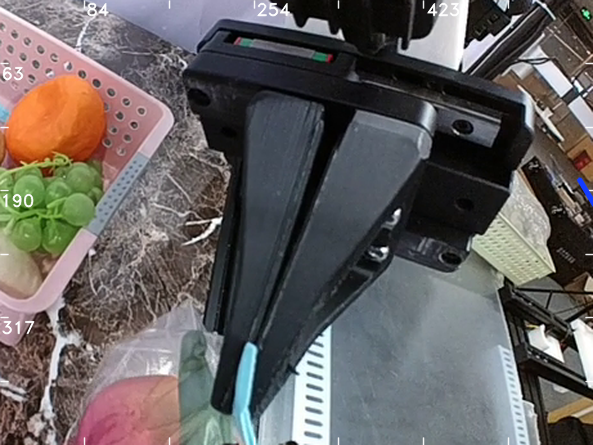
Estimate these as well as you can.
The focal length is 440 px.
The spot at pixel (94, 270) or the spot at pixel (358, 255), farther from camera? The spot at pixel (94, 270)
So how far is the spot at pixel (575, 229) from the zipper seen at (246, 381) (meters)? 3.658 m
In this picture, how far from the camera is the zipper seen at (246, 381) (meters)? 0.092 m
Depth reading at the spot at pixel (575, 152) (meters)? 3.903 m
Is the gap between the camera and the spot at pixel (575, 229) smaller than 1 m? No
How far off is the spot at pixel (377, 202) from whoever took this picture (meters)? 0.098 m
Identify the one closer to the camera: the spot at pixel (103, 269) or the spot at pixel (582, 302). The spot at pixel (103, 269)
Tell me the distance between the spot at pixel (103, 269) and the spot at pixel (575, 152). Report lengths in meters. 4.763 m
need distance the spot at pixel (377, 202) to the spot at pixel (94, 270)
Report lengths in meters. 0.268 m
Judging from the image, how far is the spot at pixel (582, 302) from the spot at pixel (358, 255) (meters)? 4.007 m
